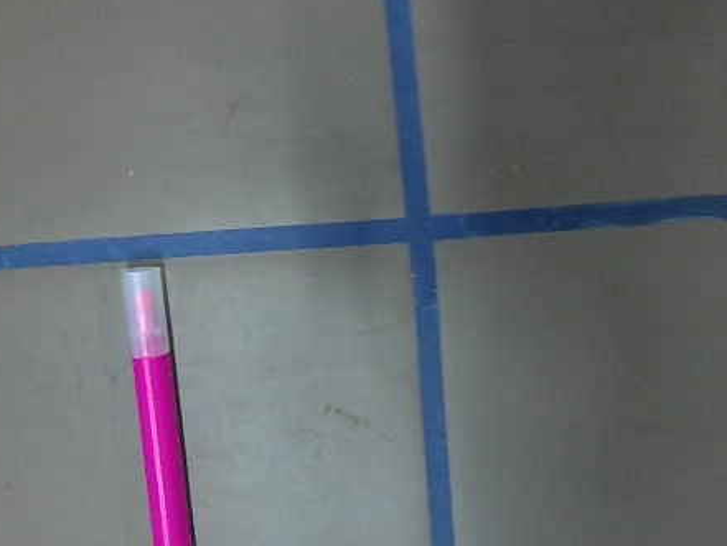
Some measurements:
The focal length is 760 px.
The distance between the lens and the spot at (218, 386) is 32 centimetres.
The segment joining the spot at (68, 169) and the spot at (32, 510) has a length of 15 centimetres.
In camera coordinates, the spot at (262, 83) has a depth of 30 centimetres.
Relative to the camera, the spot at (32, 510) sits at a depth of 33 centimetres.
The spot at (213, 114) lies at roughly 31 centimetres from the camera.
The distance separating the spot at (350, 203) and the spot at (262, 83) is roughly 6 centimetres.
